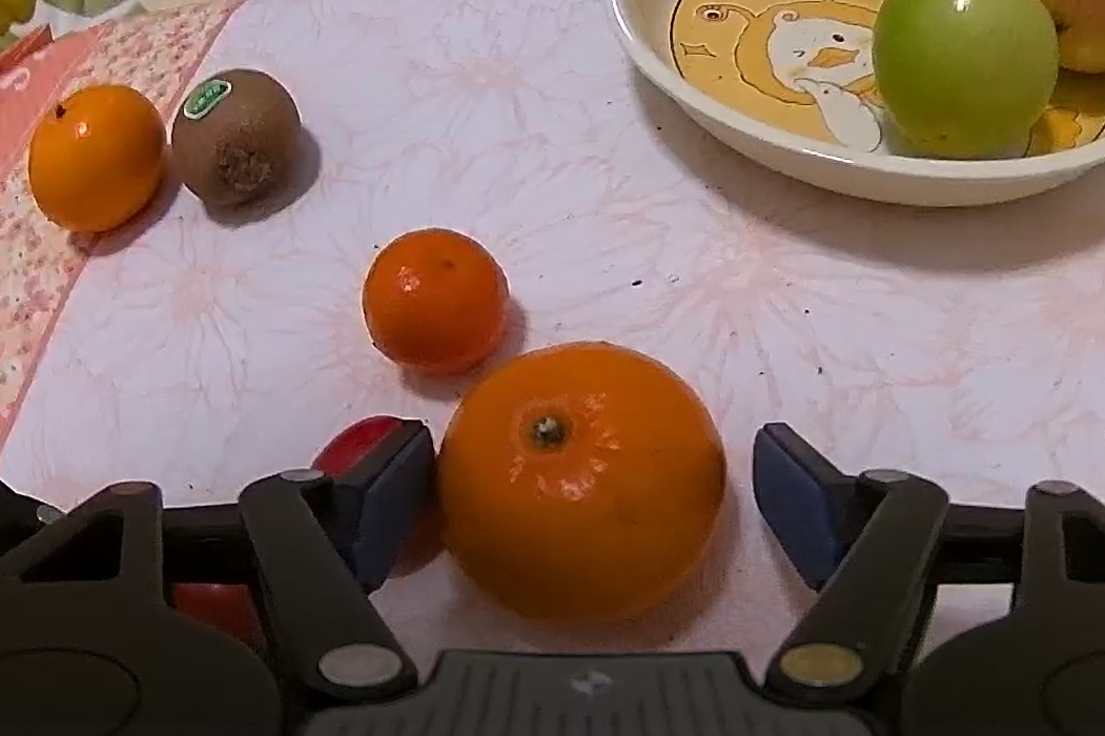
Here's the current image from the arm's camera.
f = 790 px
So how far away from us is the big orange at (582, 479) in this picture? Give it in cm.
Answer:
~12.0 cm
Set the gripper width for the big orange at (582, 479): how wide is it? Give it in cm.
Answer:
~4.9 cm
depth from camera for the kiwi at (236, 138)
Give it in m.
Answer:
~0.241 m
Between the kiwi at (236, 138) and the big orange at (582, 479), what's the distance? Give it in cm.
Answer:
~18.3 cm
